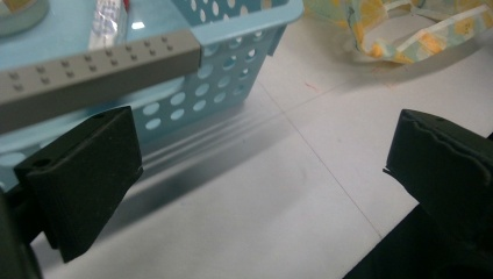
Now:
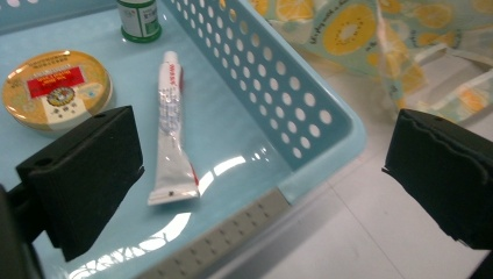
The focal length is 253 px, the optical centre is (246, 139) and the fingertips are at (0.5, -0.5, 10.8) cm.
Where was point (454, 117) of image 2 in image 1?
[413, 58]
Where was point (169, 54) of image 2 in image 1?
out of view
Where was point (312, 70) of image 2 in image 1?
out of view
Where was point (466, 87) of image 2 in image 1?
[426, 32]
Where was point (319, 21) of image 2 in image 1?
out of view
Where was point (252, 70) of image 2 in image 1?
out of view
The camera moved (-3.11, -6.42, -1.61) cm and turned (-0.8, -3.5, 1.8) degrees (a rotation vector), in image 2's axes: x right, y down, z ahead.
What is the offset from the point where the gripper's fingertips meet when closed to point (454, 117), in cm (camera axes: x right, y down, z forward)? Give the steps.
In image 1: (413, 58)
Lens distortion: small
Without the rotation = (413, 58) rotated by (0.8, 3.5, -1.8) degrees = (434, 45)
Disparity in y = 45 - 117 = -72 px
Pixels from centre = 45 - 139 = -94 px
Depth = (focal length * move down - pixels from centre * move ahead) / disparity = (253 * (-6.42) - (-94) * (-1.61)) / (-72) = (-1624.26 - 151.34) / (-72) = -1775.6 / (-72) = 24.7 cm
Right of the camera ~ 20.5 cm
Down from the camera ~ -2.1 cm
From the fingertips = (right, down, depth) - fingertips = (20.5, -2.1, 24.7) - (0.5, -0.5, 10.8) = (20.0, -1.6, 13.9) cm
If I closed now, would that point be between the fingertips? no
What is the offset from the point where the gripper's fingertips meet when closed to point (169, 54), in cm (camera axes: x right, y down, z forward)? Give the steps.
In image 1: out of view, so can't triangulate
Depth ~ 22.5 cm
Right of the camera ~ -6.9 cm
Down from the camera ~ -7.7 cm
From the fingertips = (right, down, depth) - fingertips = (-6.9, -7.7, 22.5) - (0.5, -0.5, 10.8) = (-7.4, -7.2, 11.7) cm
If I closed now, would that point be between the fingertips? no
